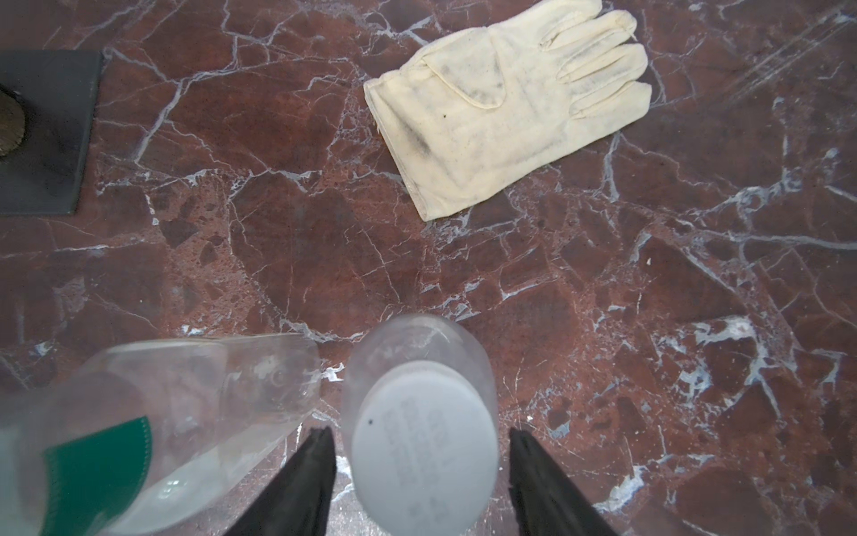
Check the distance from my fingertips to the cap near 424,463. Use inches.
Straight-line range from the fingertips to the cap near 424,463: 0.7 inches.
